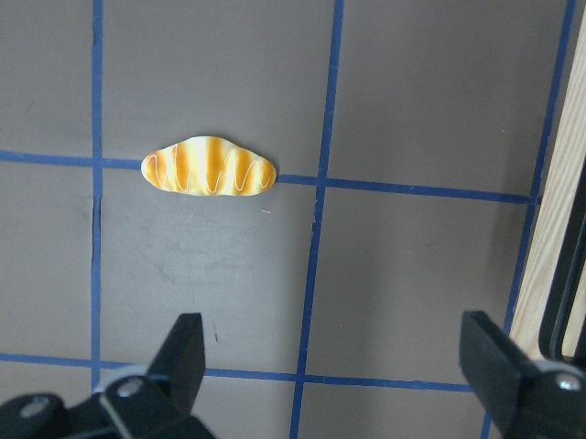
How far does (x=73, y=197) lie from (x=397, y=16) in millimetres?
353

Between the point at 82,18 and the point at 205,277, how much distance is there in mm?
266

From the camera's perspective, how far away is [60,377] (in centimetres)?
45.4

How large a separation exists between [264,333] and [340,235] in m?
0.132

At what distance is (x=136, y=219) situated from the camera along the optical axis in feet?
1.388

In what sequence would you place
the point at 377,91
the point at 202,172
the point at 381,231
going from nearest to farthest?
the point at 202,172, the point at 377,91, the point at 381,231

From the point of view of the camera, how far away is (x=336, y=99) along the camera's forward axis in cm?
40.8

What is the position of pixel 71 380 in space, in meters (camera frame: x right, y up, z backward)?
(-0.244, -0.174, -0.456)

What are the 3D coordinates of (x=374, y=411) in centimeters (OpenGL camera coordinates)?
(8.2, -21.5, -47.6)

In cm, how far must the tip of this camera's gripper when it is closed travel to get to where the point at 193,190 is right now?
26.4

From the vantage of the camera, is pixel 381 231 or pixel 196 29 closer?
pixel 196 29

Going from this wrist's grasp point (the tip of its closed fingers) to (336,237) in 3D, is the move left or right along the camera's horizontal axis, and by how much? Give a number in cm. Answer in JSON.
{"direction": "right", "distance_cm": 2.5}

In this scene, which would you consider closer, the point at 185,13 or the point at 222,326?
the point at 185,13

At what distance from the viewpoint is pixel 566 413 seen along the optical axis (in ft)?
0.285

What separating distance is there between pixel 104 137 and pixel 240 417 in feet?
1.071

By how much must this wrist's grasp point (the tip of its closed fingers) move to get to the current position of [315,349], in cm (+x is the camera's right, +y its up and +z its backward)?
(0.5, -10.3, -30.0)

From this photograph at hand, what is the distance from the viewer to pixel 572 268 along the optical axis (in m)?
0.266

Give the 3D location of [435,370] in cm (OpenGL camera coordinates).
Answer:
(14.8, -16.8, -46.9)

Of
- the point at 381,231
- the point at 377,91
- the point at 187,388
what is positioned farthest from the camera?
the point at 381,231

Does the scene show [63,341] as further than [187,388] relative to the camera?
Yes

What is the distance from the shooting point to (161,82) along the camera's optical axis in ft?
1.306

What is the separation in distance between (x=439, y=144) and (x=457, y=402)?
287 mm

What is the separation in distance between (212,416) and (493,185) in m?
0.386

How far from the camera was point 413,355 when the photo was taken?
0.464 meters

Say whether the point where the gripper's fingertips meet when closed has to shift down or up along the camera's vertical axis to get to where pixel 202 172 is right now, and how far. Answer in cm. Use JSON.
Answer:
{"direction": "up", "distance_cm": 8.0}

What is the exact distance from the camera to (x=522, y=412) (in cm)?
8.9

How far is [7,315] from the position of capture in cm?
43.8
